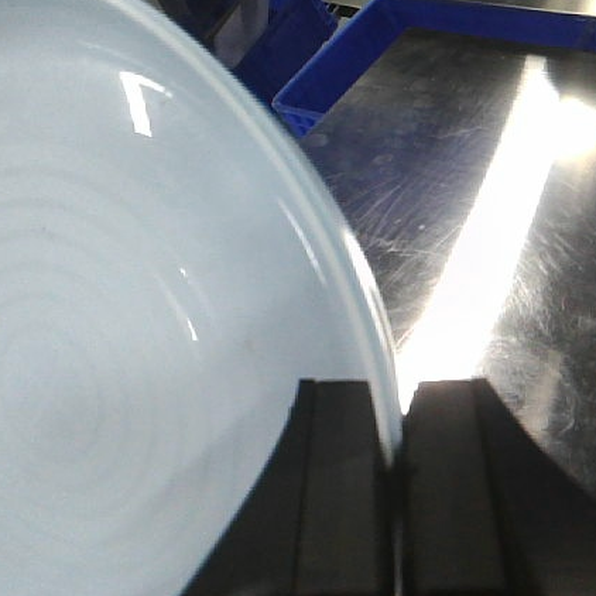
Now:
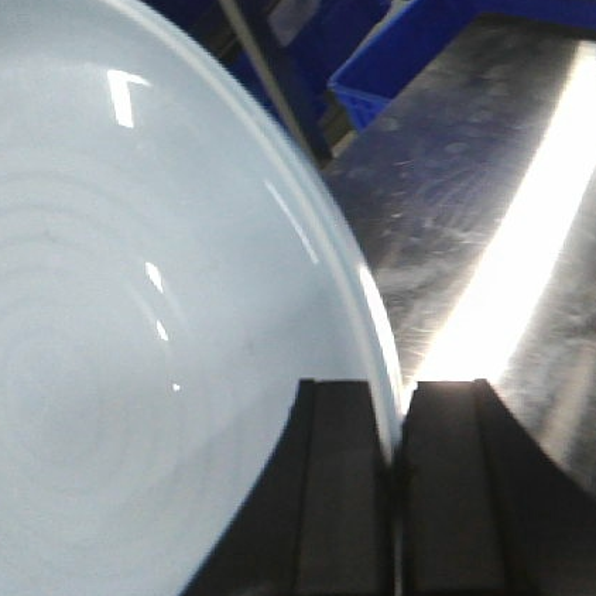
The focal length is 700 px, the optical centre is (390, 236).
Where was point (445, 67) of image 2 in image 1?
[374, 81]
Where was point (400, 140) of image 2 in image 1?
[329, 155]
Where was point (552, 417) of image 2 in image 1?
hidden
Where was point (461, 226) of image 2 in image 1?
[386, 235]
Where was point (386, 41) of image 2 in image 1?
[328, 59]
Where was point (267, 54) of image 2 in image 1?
hidden
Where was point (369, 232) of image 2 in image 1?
hidden
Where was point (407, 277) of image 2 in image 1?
hidden
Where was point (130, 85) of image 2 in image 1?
moved
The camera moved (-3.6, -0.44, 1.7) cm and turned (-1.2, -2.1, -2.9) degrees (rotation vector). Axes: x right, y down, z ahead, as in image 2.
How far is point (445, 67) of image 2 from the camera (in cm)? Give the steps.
Same point in image 1: (374, 81)
Lens distortion: small
With the camera's turn undone = (374, 81) rotated by (1.2, 2.1, 2.9) degrees = (408, 66)
Parallax in x = 408 - 445 = -37 px
Pixels from centre = 408 - 390 = 18 px
Depth = (focal length · move right - pixels from centre · move ahead) / parallax = (700 · (-3.6) - 18 · 1.7) / (-37) = (-2520 - 30.6) / (-37) = -2550.6 / (-37) = 68.9 cm
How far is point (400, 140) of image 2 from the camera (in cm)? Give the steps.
Same point in image 1: (329, 155)
Lens distortion: small
With the camera's turn undone = (329, 155) rotated by (1.2, 2.1, 2.9) degrees = (359, 138)
Parallax in x = 359 - 400 = -41 px
Pixels from centre = 359 - 390 = -31 px
Depth = (focal length · move right - pixels from centre · move ahead) / parallax = (700 · (-3.6) - (-31) · 1.7) / (-41) = (-2520 - (-52.7)) / (-41) = -2467.3 / (-41) = 60.2 cm
